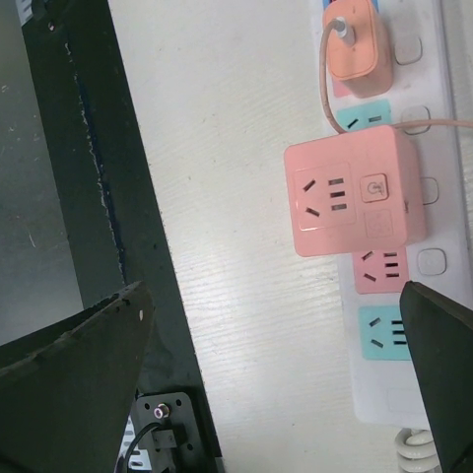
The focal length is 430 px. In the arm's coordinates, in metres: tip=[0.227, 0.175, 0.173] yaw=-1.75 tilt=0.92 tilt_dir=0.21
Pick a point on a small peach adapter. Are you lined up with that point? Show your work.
Small peach adapter: at (355, 192)
Spot straight below the gripper: (371, 259)
Gap right in the image: about 0.006 m (as if seen from straight overhead; perspective puts the point's pixel left of the landing spot)
Gap up in the image: about 0.038 m
Image right, in the arm's axes = (cos(yaw), sin(yaw)) = (cos(-1.75), sin(-1.75)) = (-0.178, -0.984)
Image up, in the arm's axes = (-sin(yaw), cos(yaw)) = (0.984, -0.178)
Move = gap right * image right + gap up * image up = 0.006 * (-0.178, -0.984) + 0.038 * (0.984, -0.178) = (0.036, -0.013) m
Target = tip + move = (0.227, 0.175) + (0.036, -0.013) = (0.263, 0.162) m
Length of the move = sqrt(0.036^2 + (-0.013)^2) = 0.038 m
Lined up (within 0.02 m)? 0.038 >= 0.02, so no
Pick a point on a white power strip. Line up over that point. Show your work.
White power strip: at (418, 98)
Spot straight below the gripper: (371, 259)
Gap right in the image: about 0.027 m
Gap up in the image: about 0.094 m
Image right, in the arm's axes = (cos(yaw), sin(yaw)) = (cos(-1.75), sin(-1.75)) = (-0.178, -0.984)
Image up, in the arm's axes = (-sin(yaw), cos(yaw)) = (0.984, -0.178)
Move = gap right * image right + gap up * image up = 0.027 * (-0.178, -0.984) + 0.094 * (0.984, -0.178) = (0.088, -0.043) m
Target = tip + move = (0.227, 0.175) + (0.088, -0.043) = (0.315, 0.132) m
Length of the move = sqrt(0.088^2 + (-0.043)^2) = 0.098 m
Lined up before the move (within 0.02 m)? 0.098 >= 0.02, so no
